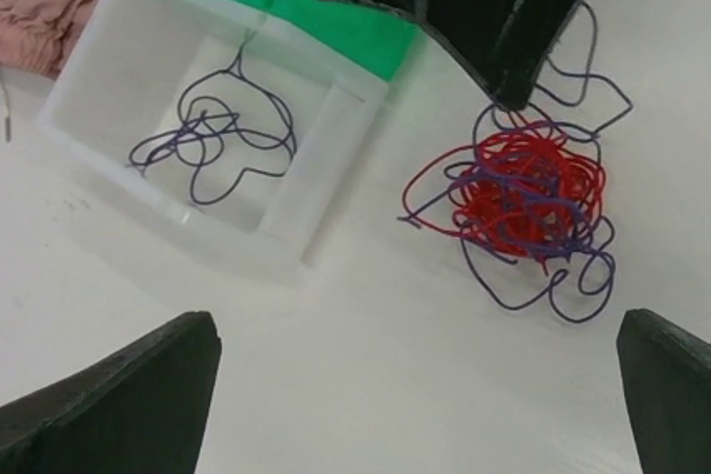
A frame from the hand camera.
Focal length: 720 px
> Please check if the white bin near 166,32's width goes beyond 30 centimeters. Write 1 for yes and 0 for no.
0
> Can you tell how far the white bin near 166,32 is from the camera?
It's 46.8 centimeters away.
